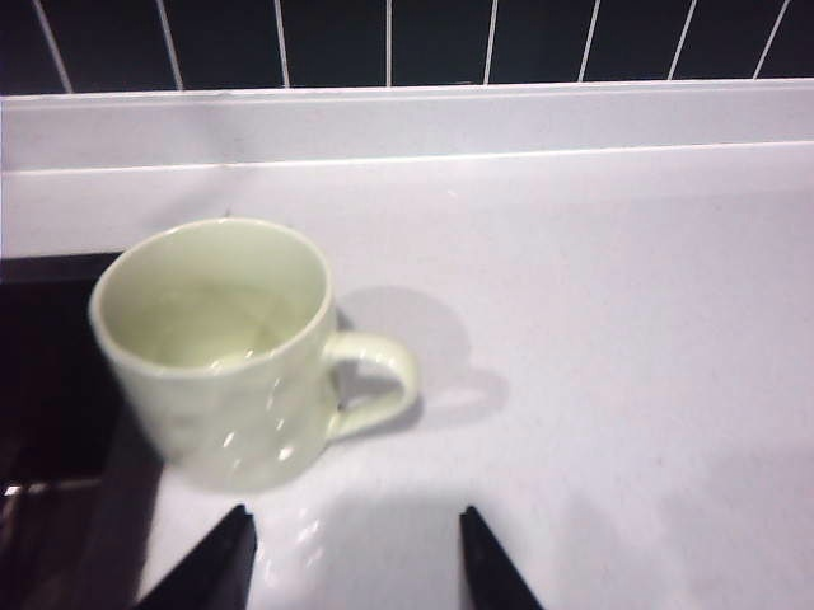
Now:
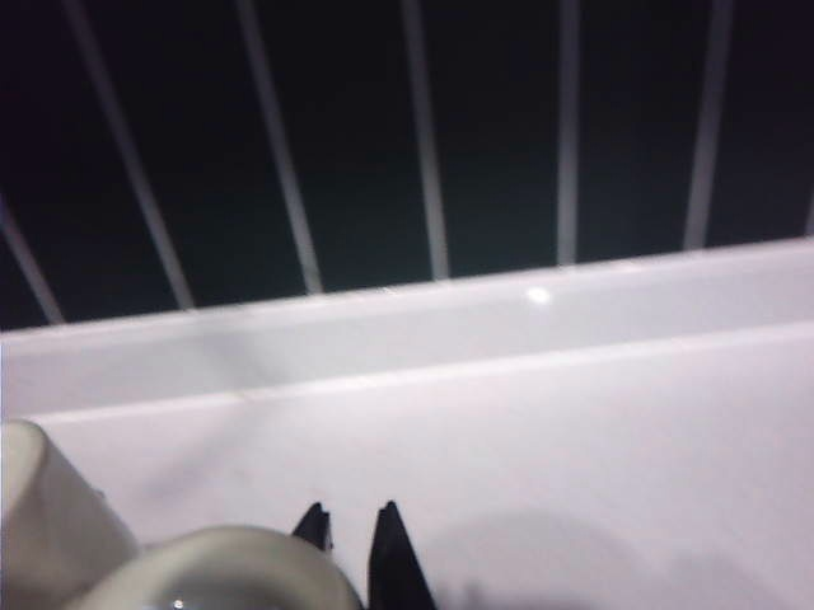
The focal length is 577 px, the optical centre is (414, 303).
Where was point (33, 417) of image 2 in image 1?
[42, 169]
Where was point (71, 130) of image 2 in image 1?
out of view
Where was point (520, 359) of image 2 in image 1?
[444, 160]
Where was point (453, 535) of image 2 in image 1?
[386, 260]
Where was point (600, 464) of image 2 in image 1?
[492, 228]
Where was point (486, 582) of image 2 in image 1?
[407, 283]
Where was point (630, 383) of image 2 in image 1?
[522, 182]
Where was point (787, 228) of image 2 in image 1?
[653, 75]
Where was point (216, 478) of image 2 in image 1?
[209, 219]
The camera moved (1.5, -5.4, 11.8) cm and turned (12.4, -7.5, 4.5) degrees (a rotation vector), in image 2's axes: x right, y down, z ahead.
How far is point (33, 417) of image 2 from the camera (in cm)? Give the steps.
Match in image 1: (42, 169)
Lens distortion: small
With the camera's turn undone = (42, 169) rotated by (-12.4, 7.5, -4.5) degrees = (144, 325)
Shift in x = 144 - 33 = 111 px
Pixels from centre = 144 - 414 = -270 px
Depth = (focal length * move right - pixels from centre * move ahead) / shift = (577 * 1.5 - (-270) * 11.8) / 111 = (865.5 - (-3186)) / 111 = 4051.5 / 111 = 36.5 cm
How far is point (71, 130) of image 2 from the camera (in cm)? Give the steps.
Match in image 1: out of view, so can't triangulate
Depth ≈ 29.3 cm
